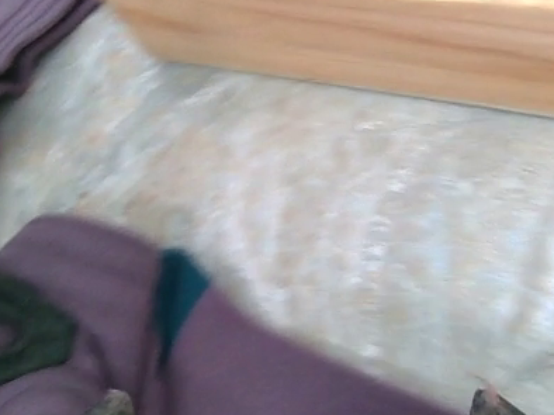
Using depth, how far is the spot at (284, 365) from the spot at (295, 44)?
11.8 cm
Which one is more in the foreground, the spot at (218, 403) or the spot at (248, 18)?
the spot at (218, 403)
Distance from camera: which is greater, the spot at (201, 99) or the spot at (295, 44)?
the spot at (201, 99)
Tell me the distance from the camera to the spot at (284, 365).
17.0 cm
Please tell me the depth of the spot at (329, 200) as seen from the camera.
20.1 cm
